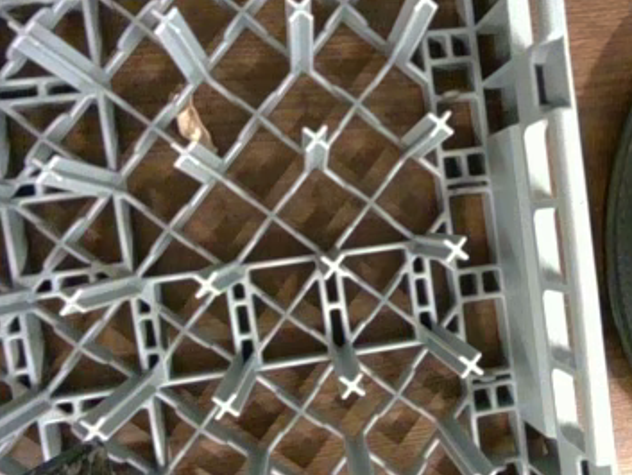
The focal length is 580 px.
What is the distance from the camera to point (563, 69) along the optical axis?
0.242 metres

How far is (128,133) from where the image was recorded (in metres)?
0.330

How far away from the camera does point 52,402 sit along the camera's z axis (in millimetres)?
323

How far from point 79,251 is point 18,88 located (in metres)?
0.088

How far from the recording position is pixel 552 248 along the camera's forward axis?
0.265 metres

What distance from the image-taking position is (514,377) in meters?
0.318

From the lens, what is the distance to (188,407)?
1.066ft

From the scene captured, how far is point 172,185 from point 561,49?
209 mm

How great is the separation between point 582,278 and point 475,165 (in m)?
0.109

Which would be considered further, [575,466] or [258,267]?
[258,267]

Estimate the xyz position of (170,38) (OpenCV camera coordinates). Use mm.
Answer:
(-63, -88, 274)

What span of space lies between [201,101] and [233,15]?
4.9cm

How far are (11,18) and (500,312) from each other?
0.987 feet

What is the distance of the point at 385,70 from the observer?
12.77 inches

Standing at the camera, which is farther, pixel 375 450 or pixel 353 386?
pixel 375 450

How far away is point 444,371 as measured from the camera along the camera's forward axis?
329 mm

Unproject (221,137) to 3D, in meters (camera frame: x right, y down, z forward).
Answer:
(-0.050, -0.055, 0.333)

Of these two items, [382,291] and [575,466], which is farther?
[382,291]

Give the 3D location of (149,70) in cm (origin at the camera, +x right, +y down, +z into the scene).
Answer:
(-8.7, -8.9, 33.1)

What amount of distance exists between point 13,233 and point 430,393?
239 millimetres

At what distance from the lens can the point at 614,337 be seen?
338 millimetres
